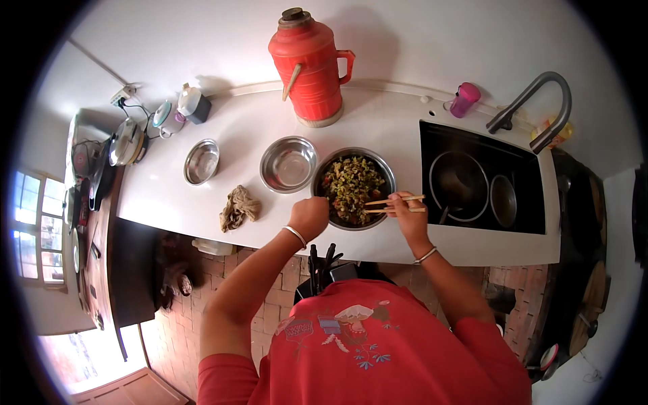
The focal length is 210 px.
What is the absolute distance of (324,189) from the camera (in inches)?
22.34

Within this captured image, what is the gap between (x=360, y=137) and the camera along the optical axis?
60.6 centimetres

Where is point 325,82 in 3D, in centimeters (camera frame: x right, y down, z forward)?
(-1.8, -32.9, 43.4)

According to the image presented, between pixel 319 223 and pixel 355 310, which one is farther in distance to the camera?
pixel 319 223

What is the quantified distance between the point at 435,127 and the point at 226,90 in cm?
82.1

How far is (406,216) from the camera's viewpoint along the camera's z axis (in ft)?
1.31

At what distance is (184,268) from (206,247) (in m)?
0.55

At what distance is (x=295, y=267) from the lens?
4.336 ft

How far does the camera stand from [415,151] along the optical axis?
1.928 ft

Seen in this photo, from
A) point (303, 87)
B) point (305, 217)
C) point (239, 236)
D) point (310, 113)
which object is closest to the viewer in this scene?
point (305, 217)

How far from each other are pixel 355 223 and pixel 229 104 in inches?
26.91

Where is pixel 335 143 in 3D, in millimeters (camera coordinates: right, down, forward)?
(10, -218, 598)

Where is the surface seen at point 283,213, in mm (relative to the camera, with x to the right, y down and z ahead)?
(-140, -8, 582)

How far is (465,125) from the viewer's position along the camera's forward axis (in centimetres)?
58.6

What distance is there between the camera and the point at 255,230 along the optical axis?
0.62 metres

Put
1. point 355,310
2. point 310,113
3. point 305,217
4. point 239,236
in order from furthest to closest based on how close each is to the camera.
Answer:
point 239,236 > point 310,113 > point 305,217 > point 355,310

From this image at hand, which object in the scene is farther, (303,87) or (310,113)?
(310,113)

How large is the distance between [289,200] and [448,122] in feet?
1.99

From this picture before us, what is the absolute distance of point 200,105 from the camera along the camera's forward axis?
0.61m

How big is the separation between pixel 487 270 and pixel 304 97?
151.5 cm

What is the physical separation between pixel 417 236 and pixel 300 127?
0.48 metres

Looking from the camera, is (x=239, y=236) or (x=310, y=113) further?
(x=239, y=236)

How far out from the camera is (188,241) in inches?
54.36
